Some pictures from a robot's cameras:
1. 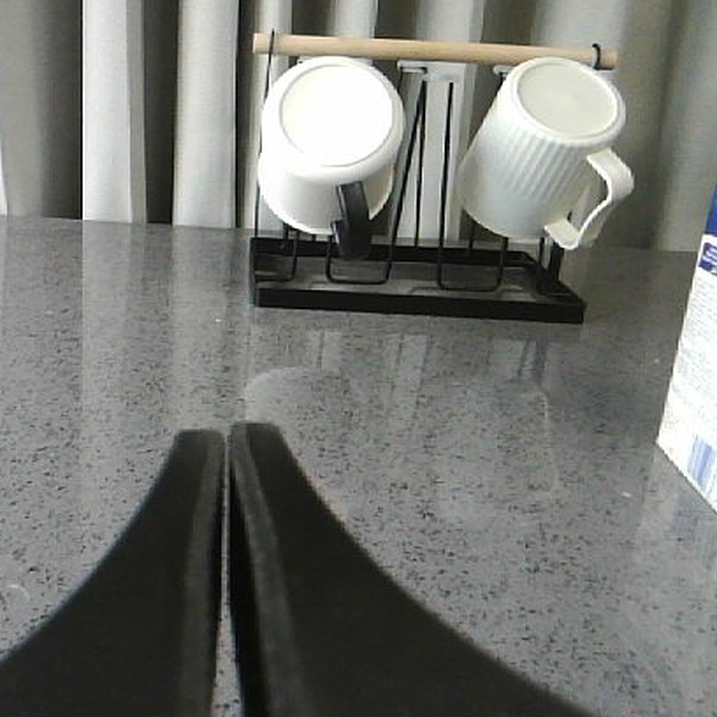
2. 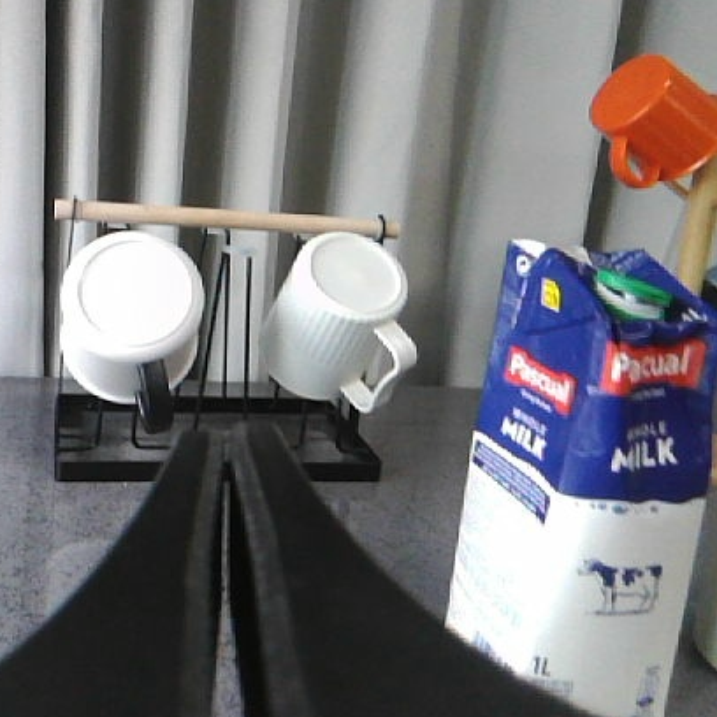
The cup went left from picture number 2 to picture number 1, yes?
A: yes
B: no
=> B
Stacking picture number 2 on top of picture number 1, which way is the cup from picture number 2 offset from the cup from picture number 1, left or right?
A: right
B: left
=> B
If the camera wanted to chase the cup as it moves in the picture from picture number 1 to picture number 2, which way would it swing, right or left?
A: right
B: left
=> B
